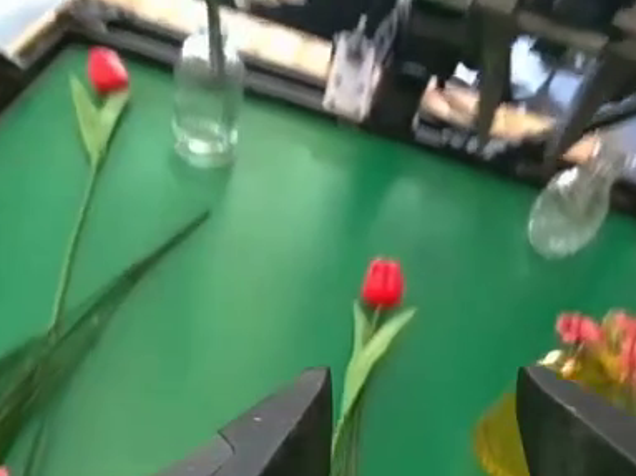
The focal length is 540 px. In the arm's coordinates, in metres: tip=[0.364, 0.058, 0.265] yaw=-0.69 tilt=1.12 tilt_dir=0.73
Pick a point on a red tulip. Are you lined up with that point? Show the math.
Red tulip: at (382, 282)
Where the gripper would land, going straight down: below the image
Error right in the image ~ 0.065 m
Error up in the image ~ 0.264 m
Image right, in the arm's axes = (cos(yaw), sin(yaw)) = (cos(-0.69), sin(-0.69)) = (0.771, -0.637)
Image up, in the arm's axes = (-sin(yaw), cos(yaw)) = (0.637, 0.771)
Move = error right * image right + error up * image up = 0.065 * (0.771, -0.637) + 0.264 * (0.637, 0.771) = (0.218, 0.162) m
New position = tip + move = (0.364, 0.058) + (0.218, 0.162) = (0.582, 0.220) m
Distance to move = sqrt(0.218**2 + 0.162**2) = 0.272 m
Lined up (within 0.02 m)? 0.272 >= 0.02, so no
